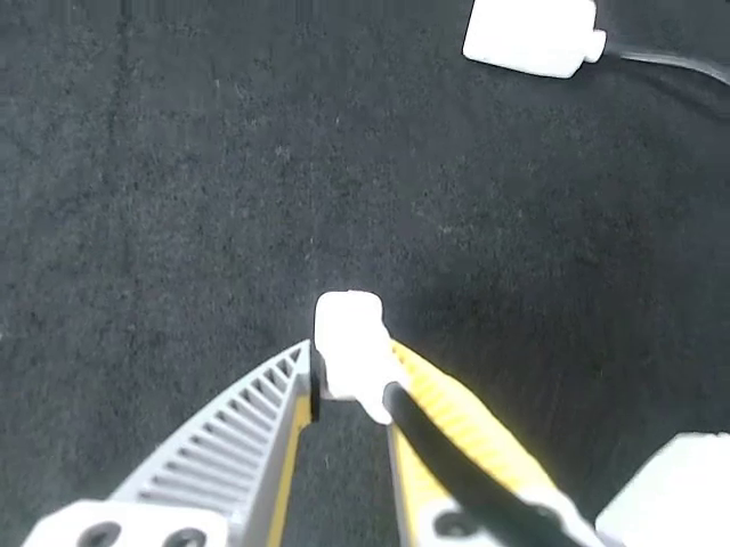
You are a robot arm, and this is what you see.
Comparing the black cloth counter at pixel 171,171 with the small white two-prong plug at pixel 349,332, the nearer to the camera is the small white two-prong plug.
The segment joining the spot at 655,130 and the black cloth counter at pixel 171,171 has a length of 0.201 m.
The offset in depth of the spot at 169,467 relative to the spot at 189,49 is -0.132 m.
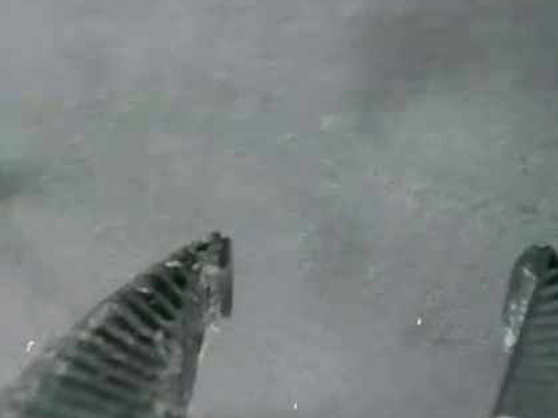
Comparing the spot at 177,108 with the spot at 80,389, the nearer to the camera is the spot at 80,389.
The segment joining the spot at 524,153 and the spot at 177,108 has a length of 0.083 m.
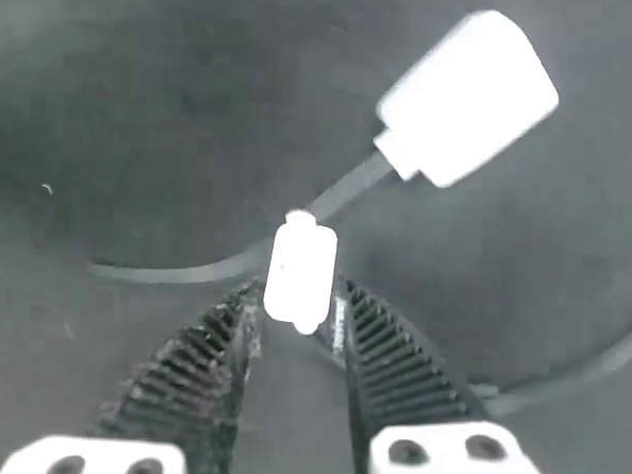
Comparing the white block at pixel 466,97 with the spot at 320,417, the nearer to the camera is the white block at pixel 466,97.
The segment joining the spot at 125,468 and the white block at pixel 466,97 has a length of 0.141 m.
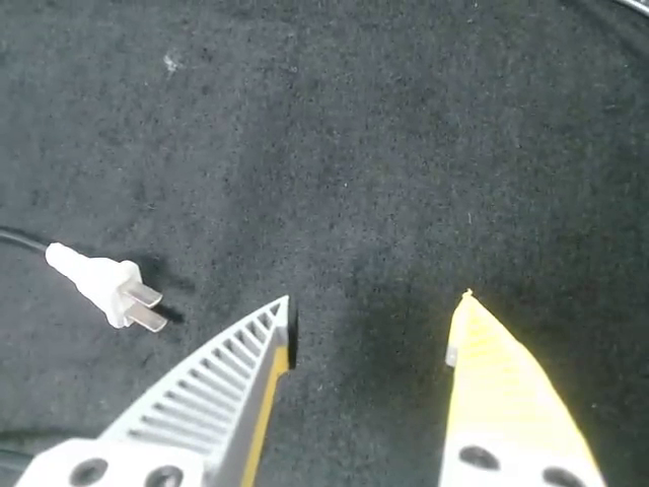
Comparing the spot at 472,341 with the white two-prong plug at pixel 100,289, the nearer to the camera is the spot at 472,341.
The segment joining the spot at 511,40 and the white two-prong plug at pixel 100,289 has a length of 0.171 m.
